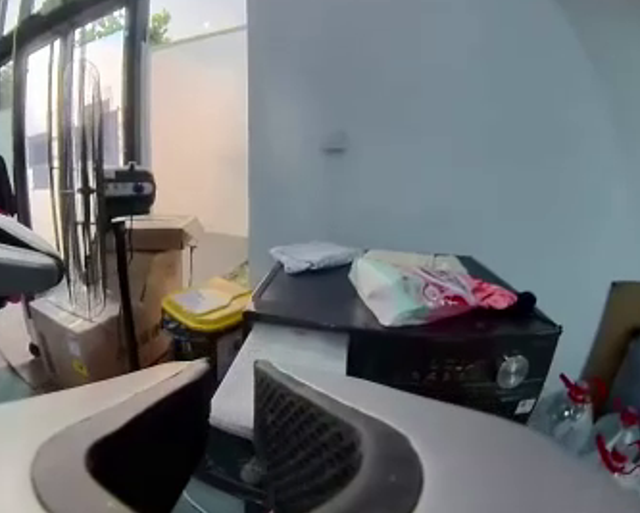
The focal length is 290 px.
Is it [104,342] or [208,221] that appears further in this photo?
[208,221]

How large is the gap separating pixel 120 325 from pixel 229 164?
3.429 ft

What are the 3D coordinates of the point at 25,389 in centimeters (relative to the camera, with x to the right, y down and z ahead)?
(-144.7, 76.5, 95.3)

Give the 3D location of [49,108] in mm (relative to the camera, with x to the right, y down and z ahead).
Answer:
(-2178, -1228, 1519)

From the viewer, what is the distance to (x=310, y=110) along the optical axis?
1113 millimetres

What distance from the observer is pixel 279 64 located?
106.7 cm

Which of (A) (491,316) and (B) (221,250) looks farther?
(B) (221,250)

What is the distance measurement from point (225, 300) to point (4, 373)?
1428 millimetres

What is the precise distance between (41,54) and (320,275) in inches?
120.93

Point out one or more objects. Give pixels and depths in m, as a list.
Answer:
- drawer (241, 410): 0.358 m

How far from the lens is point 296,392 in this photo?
0.318 ft

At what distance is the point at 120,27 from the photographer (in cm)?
134.2

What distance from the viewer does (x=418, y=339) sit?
493 millimetres

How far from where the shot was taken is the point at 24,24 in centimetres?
126.5

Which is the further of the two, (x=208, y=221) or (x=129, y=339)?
(x=208, y=221)

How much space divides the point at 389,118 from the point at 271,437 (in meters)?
1.19

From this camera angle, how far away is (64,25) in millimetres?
1312

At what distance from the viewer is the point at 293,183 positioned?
1.20m
